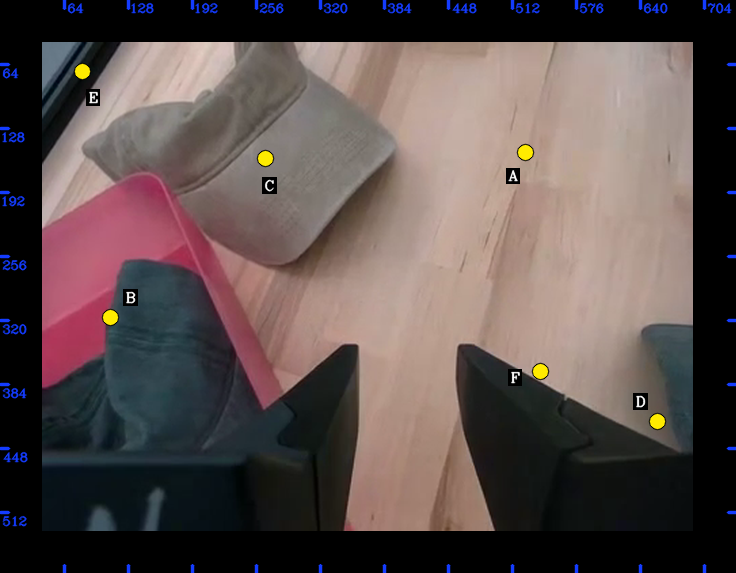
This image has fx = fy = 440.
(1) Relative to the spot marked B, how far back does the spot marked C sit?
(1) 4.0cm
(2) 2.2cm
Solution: 1
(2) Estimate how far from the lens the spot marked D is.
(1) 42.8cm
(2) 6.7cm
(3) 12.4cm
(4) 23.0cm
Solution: 4
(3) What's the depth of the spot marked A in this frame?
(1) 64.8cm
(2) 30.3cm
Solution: 2
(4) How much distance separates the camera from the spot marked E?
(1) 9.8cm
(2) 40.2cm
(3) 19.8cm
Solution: 2
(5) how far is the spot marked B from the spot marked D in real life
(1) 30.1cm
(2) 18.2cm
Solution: 1
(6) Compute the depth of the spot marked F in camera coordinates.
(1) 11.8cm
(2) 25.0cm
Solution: 2
